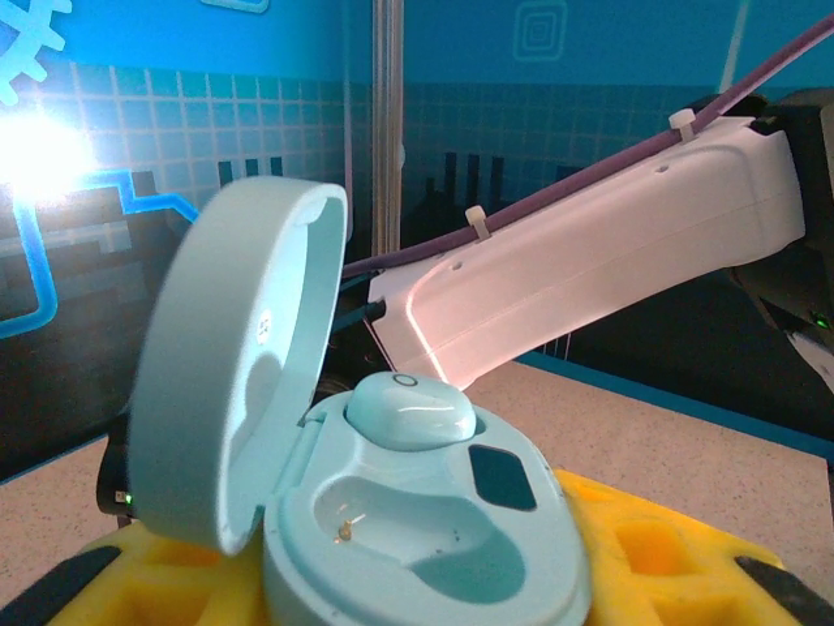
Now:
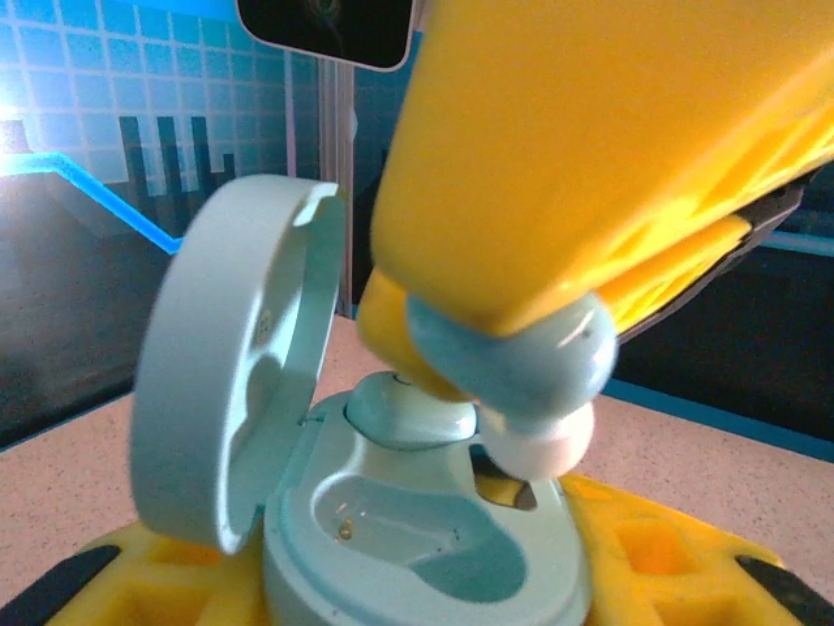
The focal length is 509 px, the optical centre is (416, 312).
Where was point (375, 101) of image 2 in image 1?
[421, 136]
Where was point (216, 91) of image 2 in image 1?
[290, 135]
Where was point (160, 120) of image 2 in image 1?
[248, 162]
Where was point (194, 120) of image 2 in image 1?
[273, 160]
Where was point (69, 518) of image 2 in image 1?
hidden
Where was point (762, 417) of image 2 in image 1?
[760, 416]
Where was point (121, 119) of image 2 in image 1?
[220, 164]
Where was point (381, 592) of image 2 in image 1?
moved
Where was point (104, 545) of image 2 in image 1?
on the gripper
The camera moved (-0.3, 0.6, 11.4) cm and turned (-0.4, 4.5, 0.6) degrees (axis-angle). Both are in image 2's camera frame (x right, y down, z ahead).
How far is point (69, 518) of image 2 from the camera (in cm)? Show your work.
Same point in image 1: hidden, so can't triangulate
Depth ≈ 40.4 cm
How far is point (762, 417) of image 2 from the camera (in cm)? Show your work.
Same point in image 1: (760, 416)
Lens distortion: small
With the camera's turn undone = (760, 416) rotated by (0.4, -4.5, -0.6) degrees = (705, 404)
Shift in x = 705 - 762 = -57 px
Pixels from centre = 705 - 416 = 289 px
Depth = (focal length × move right - pixels from centre × move ahead) / shift = (509 × (-0.3) - 289 × 11.4) / (-57) = (-152.7 - 3294.6) / (-57) = -3447.3 / (-57) = 60.5 cm
